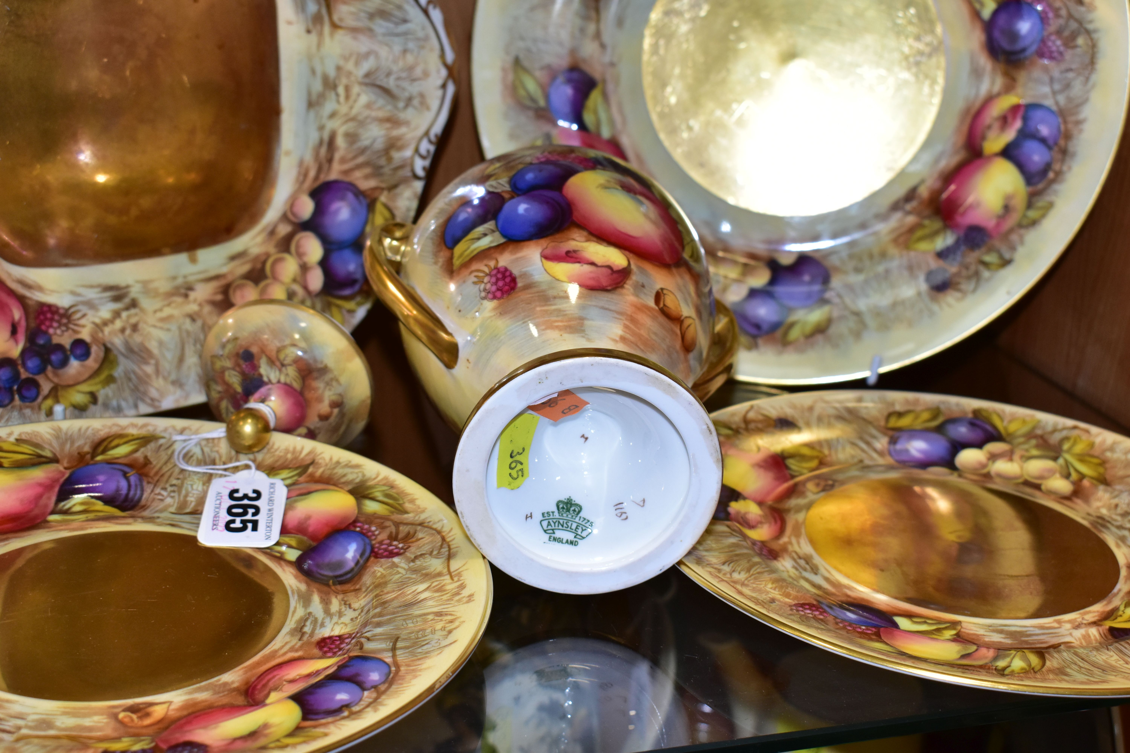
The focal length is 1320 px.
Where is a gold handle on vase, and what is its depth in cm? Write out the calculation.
Pixel: (402, 293)
Edges: (369, 211), (449, 368)
Apparent size = √((449 - 369)² + (368 - 211)²) = 176 px
Real size ≈ 5.7 cm
Distance = focal length × real size / apparent size = 1320 × 5.7 / 176 = 42.8 cm
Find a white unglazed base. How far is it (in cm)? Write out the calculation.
Pixel: (593, 478)
Edges: (460, 516), (715, 439)
Apparent size = √((715 - 460)² + (516 - 439)²) = 266 px
Real size ≈ 8.2 cm
Distance = focal length × real size / apparent size = 1320 × 8.2 / 266 = 40.7 cm
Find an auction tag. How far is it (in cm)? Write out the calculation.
Pixel: (242, 510)
Edges: (197, 536), (285, 487)
Apparent size = √((285 - 197)² + (536 - 487)²) = 101 px
Real size ≈ 3.4 cm
Distance = focal length × real size / apparent size = 1320 × 3.4 / 101 = 44.4 cm
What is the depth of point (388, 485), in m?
0.45
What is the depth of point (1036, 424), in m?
0.51
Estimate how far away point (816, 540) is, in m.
0.45
